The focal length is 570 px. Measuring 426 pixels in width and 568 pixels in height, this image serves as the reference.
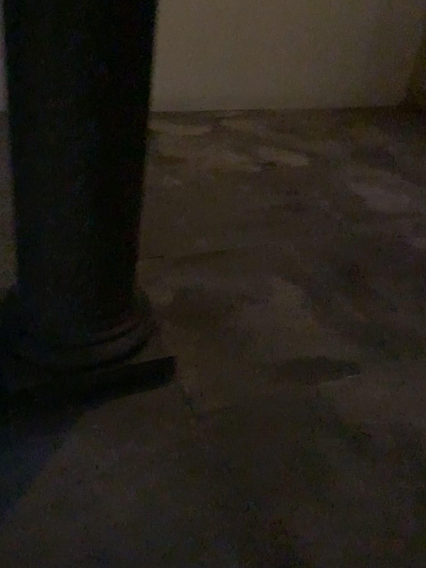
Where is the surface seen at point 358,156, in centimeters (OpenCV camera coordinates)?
(112, -99, 442)

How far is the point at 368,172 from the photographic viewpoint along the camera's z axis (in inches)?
164

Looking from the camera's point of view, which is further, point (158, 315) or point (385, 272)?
point (385, 272)

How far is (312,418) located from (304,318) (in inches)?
23.4

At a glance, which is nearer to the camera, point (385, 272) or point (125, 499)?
point (125, 499)

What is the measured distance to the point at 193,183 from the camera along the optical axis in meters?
3.57

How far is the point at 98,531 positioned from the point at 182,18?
3875 millimetres

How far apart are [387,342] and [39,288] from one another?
4.82 feet

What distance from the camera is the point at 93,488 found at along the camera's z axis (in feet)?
5.49

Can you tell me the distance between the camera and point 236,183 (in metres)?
3.67

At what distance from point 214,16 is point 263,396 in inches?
136

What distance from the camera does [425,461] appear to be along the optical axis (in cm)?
193

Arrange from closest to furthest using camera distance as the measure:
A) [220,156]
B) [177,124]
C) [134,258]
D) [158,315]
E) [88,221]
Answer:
[88,221], [134,258], [158,315], [220,156], [177,124]

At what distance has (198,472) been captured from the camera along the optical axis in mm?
1776

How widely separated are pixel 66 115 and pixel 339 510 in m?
1.37

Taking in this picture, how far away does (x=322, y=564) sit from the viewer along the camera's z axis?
1.58 m

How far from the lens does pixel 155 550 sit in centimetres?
154

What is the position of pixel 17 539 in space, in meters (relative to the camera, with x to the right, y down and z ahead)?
(-0.51, 0.67, 1.51)

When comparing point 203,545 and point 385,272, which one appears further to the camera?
point 385,272

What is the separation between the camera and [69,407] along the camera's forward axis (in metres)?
1.92

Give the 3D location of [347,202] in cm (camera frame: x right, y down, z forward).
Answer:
(86, -52, 368)

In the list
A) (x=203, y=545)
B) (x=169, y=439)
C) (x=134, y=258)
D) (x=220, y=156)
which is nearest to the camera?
(x=203, y=545)

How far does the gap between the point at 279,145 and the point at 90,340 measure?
293 centimetres
